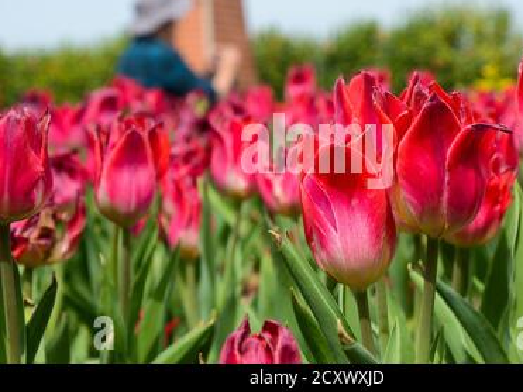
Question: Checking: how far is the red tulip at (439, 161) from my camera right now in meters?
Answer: 0.674 m

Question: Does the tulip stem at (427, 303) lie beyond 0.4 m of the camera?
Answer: Yes

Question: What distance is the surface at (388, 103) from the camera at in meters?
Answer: 0.692 m

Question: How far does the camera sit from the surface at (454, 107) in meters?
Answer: 0.687 m

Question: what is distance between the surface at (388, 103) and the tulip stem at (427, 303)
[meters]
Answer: 0.094 m

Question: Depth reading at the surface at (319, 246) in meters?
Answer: 0.681 m

